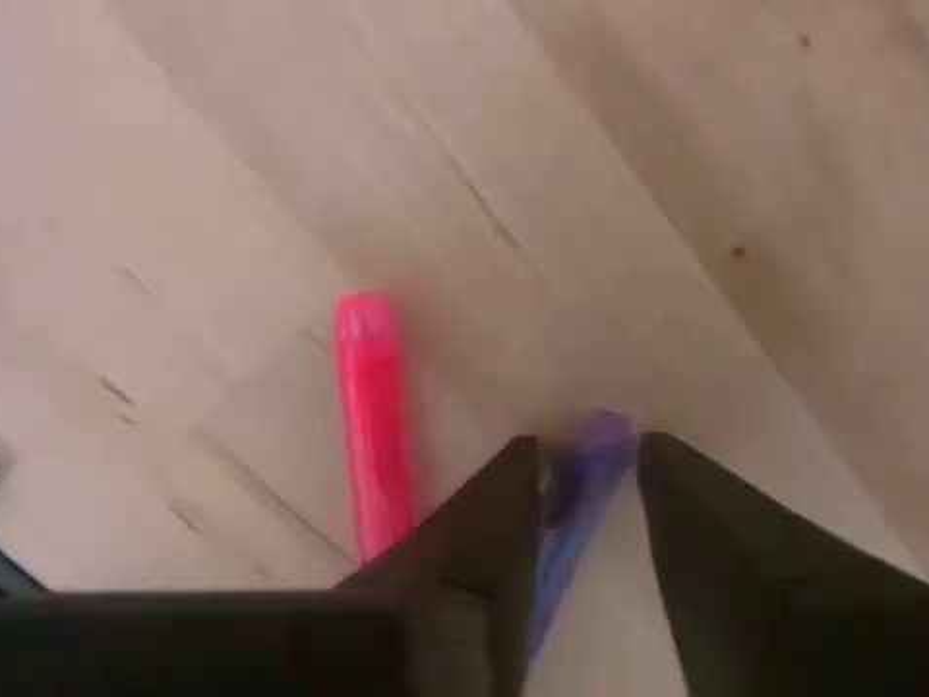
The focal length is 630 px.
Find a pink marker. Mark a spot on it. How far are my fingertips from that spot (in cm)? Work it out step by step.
Where the fingertips would meet: pixel (600, 461), depth ≈ 10.9 cm
Pink marker: pixel (364, 328), depth ≈ 10.4 cm
Forward = object depth − fingertip depth = 10.4 − 10.9 = -0.5 cm
Right of the fingertips ≈ -3.9 cm
Down from the fingertips ≈ -2.3 cm
Total distance = √(forward² + right² + down²) = √((-0.5)² + (-3.9)² + (-2.3)²) = 4.6 cm
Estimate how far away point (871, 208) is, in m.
0.092
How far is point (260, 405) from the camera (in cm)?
11.3
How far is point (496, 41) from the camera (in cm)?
8.8
